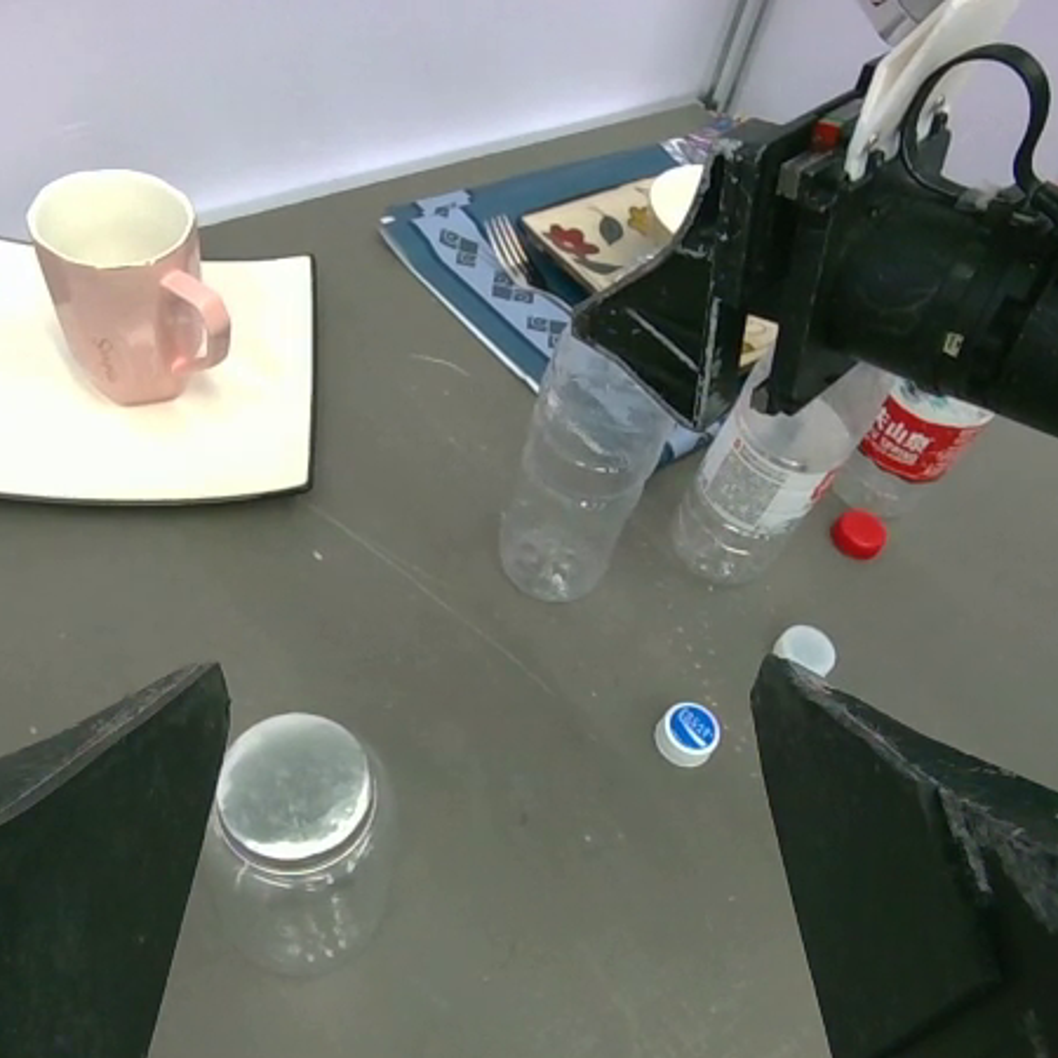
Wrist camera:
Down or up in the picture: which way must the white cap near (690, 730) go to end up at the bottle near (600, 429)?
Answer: up
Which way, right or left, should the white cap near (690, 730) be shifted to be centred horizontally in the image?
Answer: left
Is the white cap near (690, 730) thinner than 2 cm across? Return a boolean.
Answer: False
